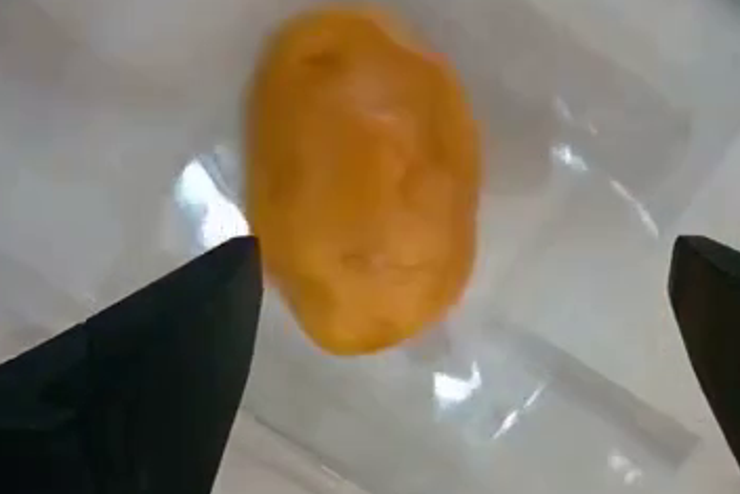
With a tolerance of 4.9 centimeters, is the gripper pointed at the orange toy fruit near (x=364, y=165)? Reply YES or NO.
YES

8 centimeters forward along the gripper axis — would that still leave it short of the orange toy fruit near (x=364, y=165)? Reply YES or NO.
NO

